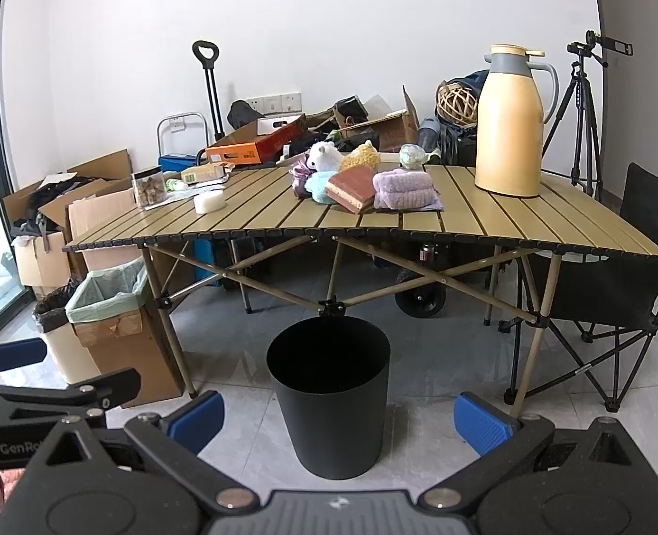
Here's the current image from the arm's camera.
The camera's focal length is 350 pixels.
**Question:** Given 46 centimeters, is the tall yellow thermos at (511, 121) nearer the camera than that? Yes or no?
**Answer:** no

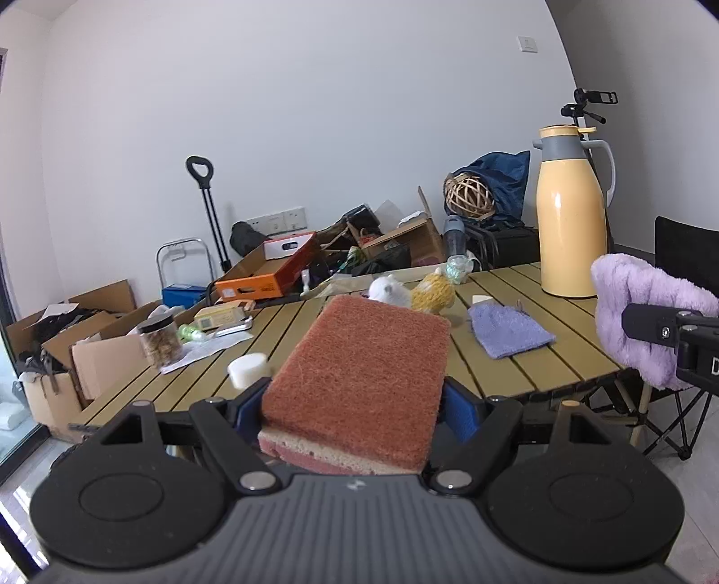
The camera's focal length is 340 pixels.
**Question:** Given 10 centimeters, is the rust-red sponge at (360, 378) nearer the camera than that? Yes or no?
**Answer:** no

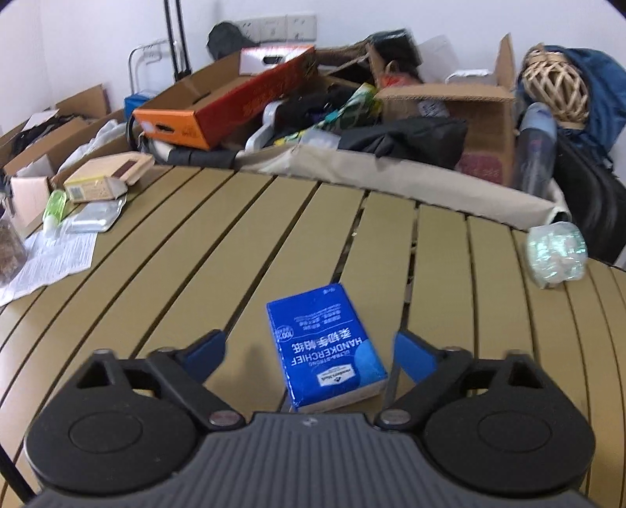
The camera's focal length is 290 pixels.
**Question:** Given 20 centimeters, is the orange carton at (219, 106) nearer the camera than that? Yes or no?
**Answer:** no

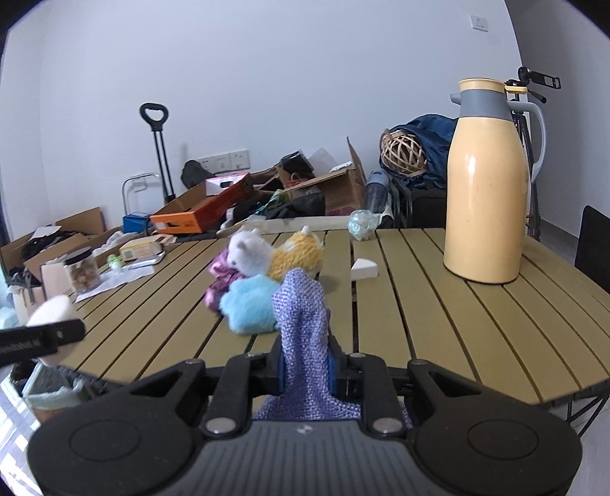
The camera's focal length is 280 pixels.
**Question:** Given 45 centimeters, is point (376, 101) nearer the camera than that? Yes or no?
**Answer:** no

